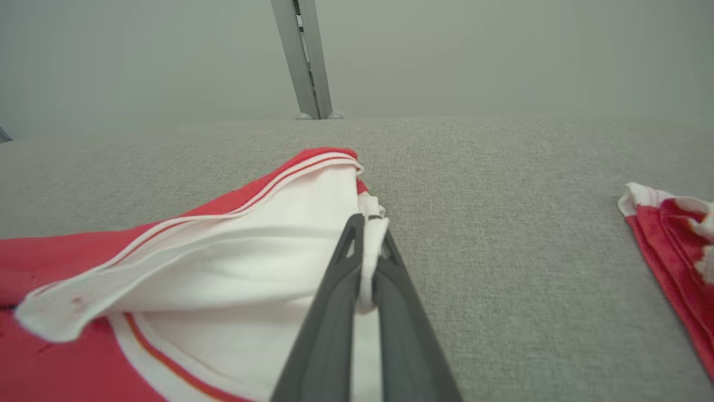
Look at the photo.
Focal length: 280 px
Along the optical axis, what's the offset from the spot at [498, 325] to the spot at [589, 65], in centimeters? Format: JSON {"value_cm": 34.6}
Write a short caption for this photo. Gripper pinching red and white fabric
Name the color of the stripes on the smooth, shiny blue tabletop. The surface under the cloth is not shiny blue with stripes; it is plain, textured gray.
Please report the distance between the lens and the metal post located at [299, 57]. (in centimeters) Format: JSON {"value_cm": 54.3}
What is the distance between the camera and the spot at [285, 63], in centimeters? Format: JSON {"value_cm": 55.0}
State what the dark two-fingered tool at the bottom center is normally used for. Gripping and picking up objects
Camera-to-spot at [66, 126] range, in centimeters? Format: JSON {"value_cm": 71.0}
